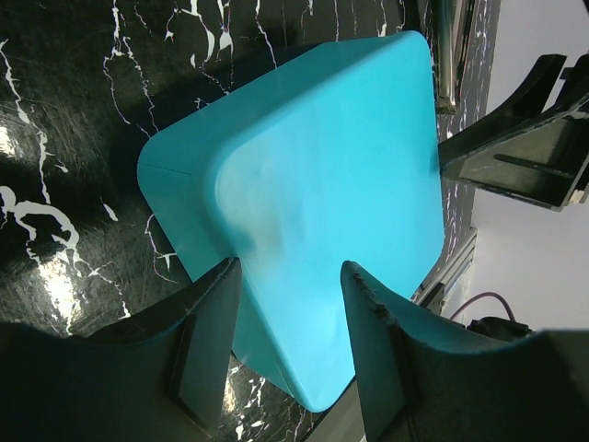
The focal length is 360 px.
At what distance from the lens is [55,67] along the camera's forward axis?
13.7 centimetres

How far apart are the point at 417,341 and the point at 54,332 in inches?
6.31

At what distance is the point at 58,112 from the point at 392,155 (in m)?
0.17

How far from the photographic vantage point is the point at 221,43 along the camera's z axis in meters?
0.19

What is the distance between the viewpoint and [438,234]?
11.50 inches

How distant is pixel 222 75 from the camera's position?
0.20 meters

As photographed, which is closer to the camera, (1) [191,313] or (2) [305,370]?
(1) [191,313]

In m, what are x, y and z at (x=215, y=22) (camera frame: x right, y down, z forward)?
(-0.042, -0.105, 0.185)

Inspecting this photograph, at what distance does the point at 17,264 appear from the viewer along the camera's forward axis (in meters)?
0.14

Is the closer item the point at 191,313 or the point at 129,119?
the point at 191,313

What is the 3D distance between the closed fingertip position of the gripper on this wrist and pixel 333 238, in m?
0.05

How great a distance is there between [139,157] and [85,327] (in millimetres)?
84

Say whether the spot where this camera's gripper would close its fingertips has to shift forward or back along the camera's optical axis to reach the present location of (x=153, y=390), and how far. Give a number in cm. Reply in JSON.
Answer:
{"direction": "back", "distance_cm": 8.9}

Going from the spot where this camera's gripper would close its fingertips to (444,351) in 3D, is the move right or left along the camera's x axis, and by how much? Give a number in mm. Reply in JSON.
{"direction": "right", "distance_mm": 24}

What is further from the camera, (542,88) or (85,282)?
(542,88)

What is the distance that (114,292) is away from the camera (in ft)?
0.57

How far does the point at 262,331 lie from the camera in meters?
0.17

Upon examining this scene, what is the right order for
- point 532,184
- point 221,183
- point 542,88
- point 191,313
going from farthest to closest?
1. point 542,88
2. point 532,184
3. point 221,183
4. point 191,313

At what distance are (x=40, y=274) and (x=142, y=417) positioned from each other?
0.12 meters

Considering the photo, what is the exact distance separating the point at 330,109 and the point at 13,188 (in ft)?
0.44

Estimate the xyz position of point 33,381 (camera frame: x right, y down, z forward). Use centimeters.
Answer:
(-2.7, 1.6, 3.7)

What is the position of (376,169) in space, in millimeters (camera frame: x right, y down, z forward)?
(47, -31, 207)

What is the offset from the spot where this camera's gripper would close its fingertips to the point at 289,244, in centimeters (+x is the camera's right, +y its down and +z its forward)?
(-0.1, -1.0, 1.7)

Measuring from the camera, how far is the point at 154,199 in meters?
0.17

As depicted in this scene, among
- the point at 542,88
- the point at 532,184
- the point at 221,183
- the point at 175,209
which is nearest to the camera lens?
the point at 221,183

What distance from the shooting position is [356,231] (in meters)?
0.20

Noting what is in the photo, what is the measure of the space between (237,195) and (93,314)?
0.314ft
